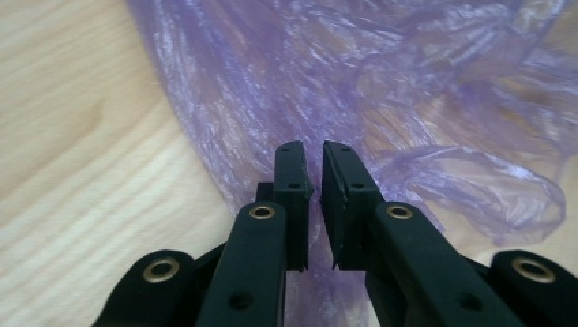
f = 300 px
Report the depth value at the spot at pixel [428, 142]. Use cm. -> 12.7 cm, roughly.
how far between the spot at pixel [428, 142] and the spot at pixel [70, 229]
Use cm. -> Roughly 15.1 cm in a straight line.
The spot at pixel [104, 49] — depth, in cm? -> 16.8 cm.
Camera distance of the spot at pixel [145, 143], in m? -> 0.138 m from the camera.
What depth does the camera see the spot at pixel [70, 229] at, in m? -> Around 0.115 m.
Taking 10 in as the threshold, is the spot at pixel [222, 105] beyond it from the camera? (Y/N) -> N
